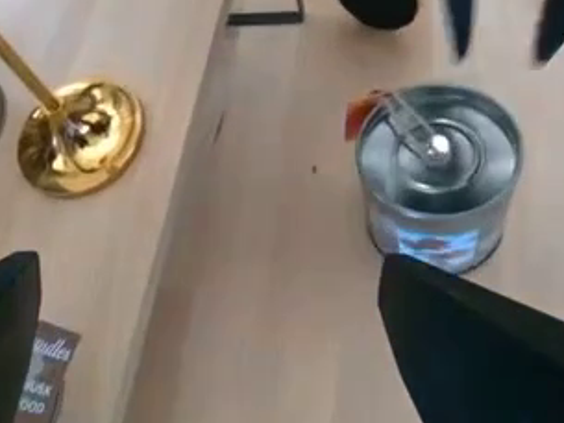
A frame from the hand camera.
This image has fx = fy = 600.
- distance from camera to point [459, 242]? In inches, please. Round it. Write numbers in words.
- thirteen inches
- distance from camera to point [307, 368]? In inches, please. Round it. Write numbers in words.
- fourteen inches
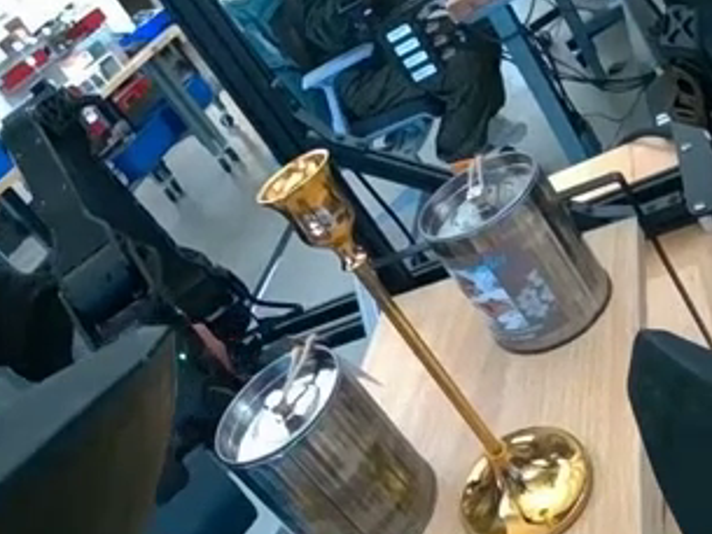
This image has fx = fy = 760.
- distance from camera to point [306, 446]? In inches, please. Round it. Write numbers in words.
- fourteen inches
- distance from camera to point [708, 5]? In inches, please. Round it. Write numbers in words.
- twenty-two inches
